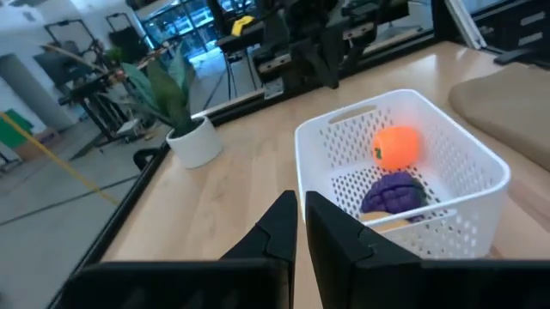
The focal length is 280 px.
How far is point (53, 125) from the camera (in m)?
4.690
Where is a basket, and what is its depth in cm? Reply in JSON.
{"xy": [461, 172], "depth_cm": 25.0}
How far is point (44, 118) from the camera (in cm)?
461.5
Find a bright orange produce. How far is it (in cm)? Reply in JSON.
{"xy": [396, 142], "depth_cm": 32.3}
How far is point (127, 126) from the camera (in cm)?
388.0
